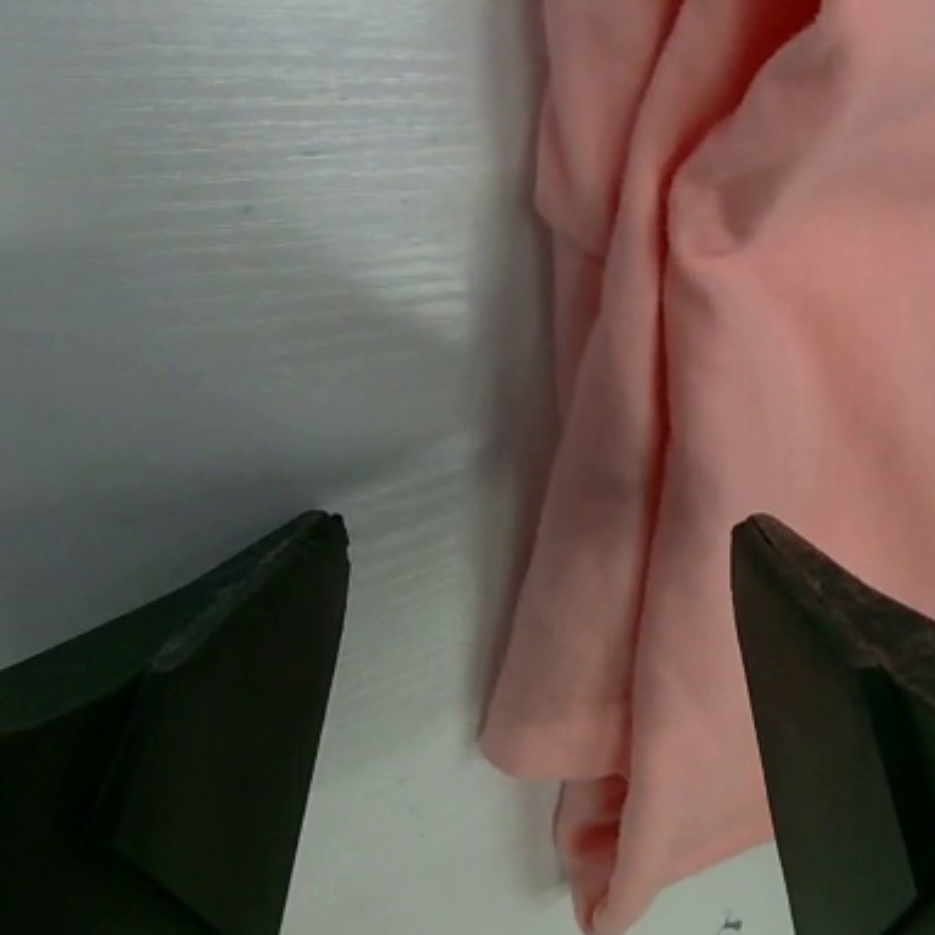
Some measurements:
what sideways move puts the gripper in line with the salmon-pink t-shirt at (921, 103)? 0.056 m to the right
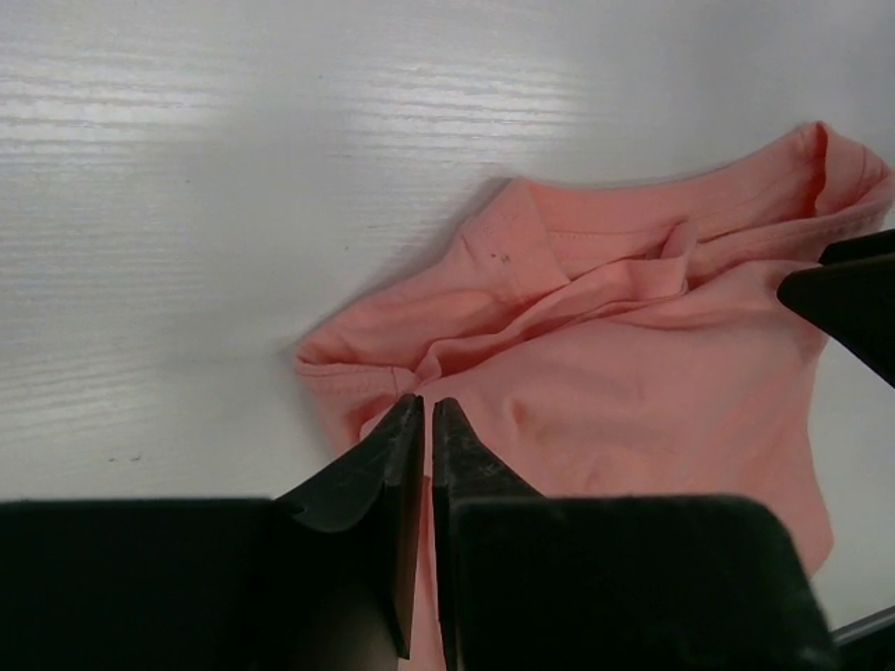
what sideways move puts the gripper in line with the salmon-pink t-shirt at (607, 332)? 0.065 m to the right
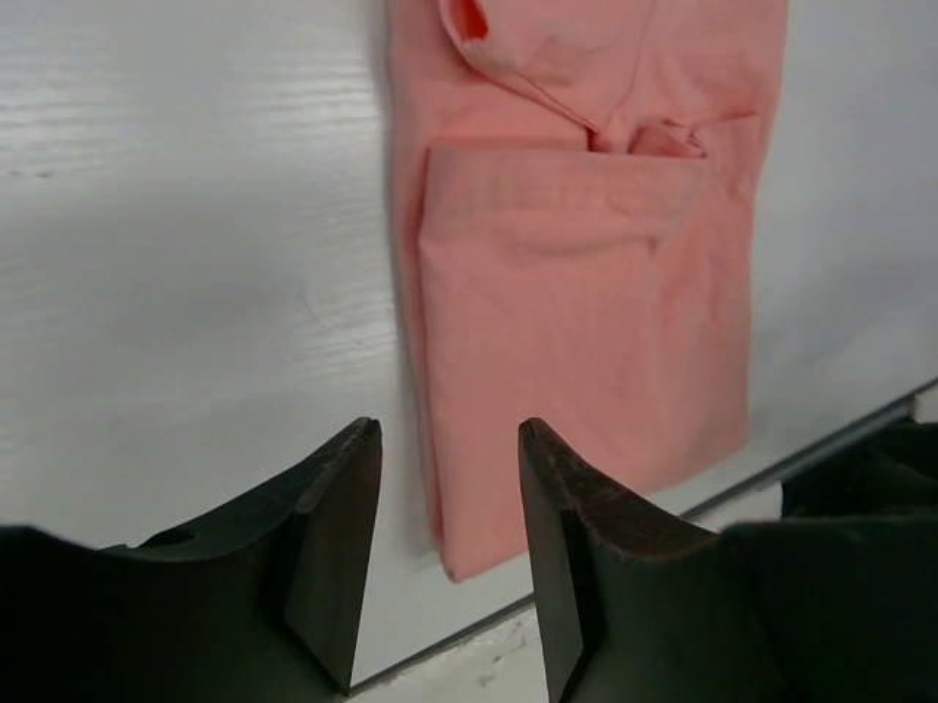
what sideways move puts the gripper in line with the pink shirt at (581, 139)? 0.053 m to the right
